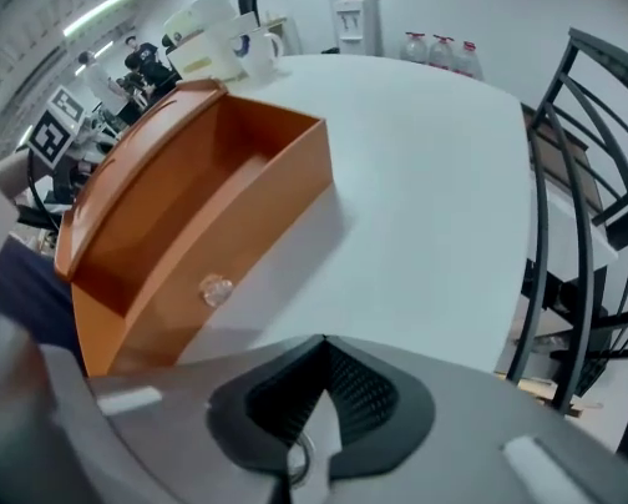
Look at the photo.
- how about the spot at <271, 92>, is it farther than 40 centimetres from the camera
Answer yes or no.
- No
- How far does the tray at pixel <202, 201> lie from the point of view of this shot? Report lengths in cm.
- Around 17.1 centimetres
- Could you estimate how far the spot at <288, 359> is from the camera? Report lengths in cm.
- Around 8.5 centimetres
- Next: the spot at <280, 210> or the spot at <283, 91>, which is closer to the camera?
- The spot at <280, 210>
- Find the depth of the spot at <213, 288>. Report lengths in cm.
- Around 11.9 centimetres
